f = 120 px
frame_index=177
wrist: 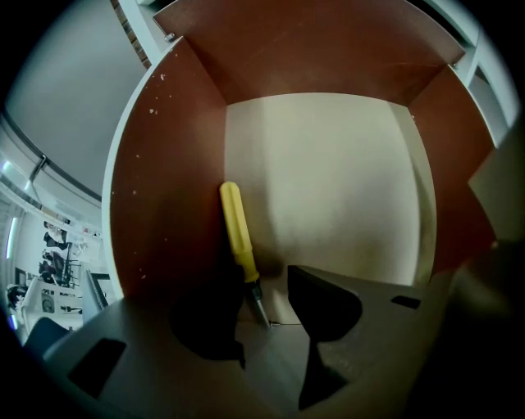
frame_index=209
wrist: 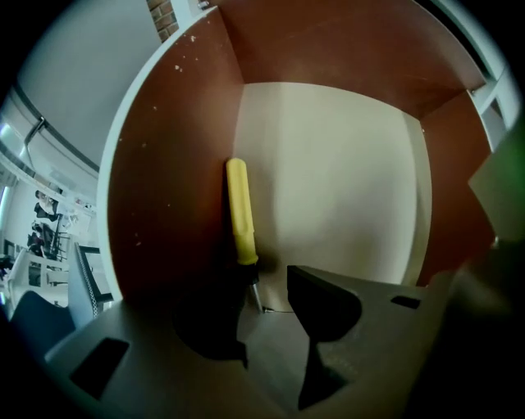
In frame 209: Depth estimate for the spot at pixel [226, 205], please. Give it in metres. 0.109
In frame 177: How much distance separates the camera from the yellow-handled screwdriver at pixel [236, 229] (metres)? 0.101
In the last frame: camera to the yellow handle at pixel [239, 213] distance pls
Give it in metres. 0.102
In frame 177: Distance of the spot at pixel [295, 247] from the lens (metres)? 0.106
